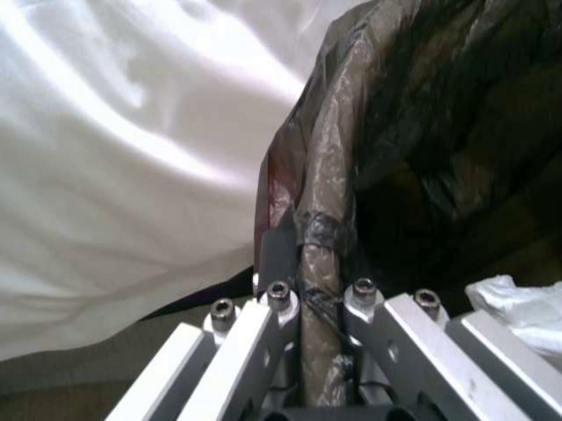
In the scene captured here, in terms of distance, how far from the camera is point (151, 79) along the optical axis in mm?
219

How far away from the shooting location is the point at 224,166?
0.804ft

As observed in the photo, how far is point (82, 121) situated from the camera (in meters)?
0.22

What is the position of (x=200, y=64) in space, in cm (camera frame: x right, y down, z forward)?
(-6.2, -8.7, 22.1)

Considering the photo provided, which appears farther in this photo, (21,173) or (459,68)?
(21,173)

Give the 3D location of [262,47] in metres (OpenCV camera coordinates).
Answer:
(-0.014, -0.100, 0.229)

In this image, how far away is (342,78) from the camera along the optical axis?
0.12 metres

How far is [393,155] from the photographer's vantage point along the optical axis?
0.17 metres

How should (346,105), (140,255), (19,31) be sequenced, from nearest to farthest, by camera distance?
1. (346,105)
2. (19,31)
3. (140,255)

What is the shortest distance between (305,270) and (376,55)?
7.8 centimetres

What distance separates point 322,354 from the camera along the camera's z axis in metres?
0.10

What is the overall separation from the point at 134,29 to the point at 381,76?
18.1cm

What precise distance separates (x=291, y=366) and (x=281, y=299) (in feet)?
0.06

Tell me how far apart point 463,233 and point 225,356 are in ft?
0.69

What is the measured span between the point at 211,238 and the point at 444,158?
20.1cm

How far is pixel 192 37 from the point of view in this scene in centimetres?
21.6

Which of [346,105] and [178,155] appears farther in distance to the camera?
[178,155]

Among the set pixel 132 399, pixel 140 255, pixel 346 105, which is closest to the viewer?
pixel 132 399

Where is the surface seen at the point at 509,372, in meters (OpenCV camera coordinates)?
(0.056, 0.029, 0.069)

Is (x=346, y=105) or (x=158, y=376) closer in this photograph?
(x=158, y=376)

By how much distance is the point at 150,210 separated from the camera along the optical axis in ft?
0.84

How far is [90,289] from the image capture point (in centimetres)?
30.1

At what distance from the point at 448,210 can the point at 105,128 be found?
10.48 inches
